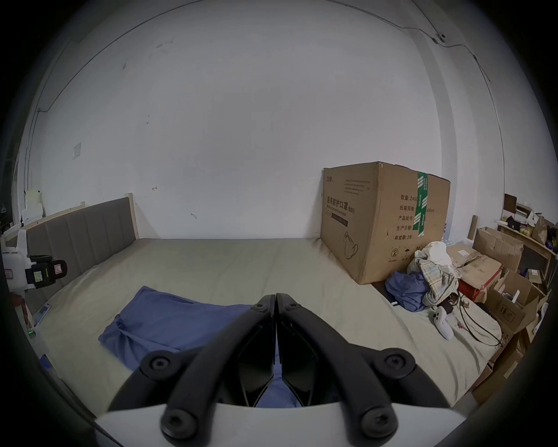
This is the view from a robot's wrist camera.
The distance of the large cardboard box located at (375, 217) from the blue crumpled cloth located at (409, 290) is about 31cm.
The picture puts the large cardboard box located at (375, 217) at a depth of 54cm.
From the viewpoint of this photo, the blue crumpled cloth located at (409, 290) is 46cm away.
